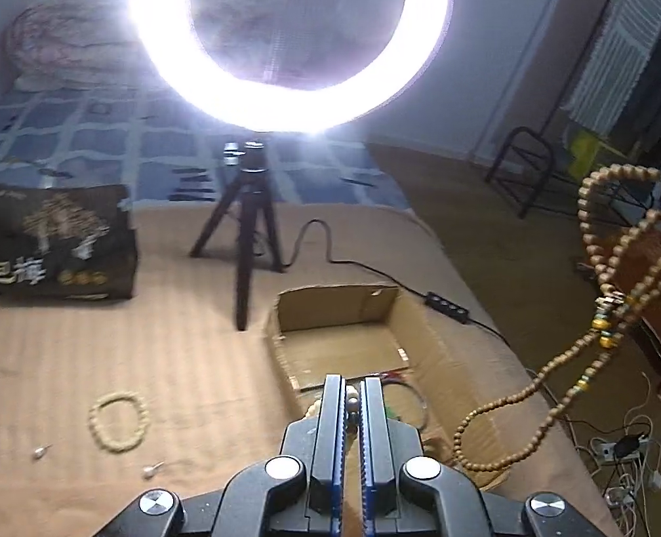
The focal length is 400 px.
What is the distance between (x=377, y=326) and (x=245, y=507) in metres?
0.44

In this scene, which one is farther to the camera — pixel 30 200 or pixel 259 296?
pixel 259 296

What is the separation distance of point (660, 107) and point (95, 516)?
2.56 metres

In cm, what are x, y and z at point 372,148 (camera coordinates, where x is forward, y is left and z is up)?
(190.7, -19.9, 58.6)

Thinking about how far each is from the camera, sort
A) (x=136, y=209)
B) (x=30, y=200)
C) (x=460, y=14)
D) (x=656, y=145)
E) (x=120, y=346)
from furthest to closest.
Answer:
(x=656, y=145), (x=460, y=14), (x=136, y=209), (x=120, y=346), (x=30, y=200)

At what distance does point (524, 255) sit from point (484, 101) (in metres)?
0.94

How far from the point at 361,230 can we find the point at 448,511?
61.8cm

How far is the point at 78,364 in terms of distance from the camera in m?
0.35

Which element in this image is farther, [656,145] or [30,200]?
[656,145]

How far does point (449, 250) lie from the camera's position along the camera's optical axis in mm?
1398

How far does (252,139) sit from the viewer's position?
387 mm

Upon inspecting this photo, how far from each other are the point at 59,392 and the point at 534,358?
1170 millimetres

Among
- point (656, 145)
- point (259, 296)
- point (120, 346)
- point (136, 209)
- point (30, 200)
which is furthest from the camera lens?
point (656, 145)

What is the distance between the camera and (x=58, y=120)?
71.2 cm

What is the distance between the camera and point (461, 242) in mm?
1459

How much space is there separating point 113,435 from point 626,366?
1569mm

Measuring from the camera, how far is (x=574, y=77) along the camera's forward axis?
4.956ft

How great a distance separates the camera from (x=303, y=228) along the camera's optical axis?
627 millimetres

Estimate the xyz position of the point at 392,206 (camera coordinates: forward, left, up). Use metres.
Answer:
(0.772, -0.119, 0.120)

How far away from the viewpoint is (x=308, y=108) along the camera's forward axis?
351mm

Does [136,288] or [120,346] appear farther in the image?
[136,288]

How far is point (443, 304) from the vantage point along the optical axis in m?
0.56

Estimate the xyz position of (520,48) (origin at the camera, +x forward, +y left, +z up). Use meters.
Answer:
(1.741, -0.987, 1.177)
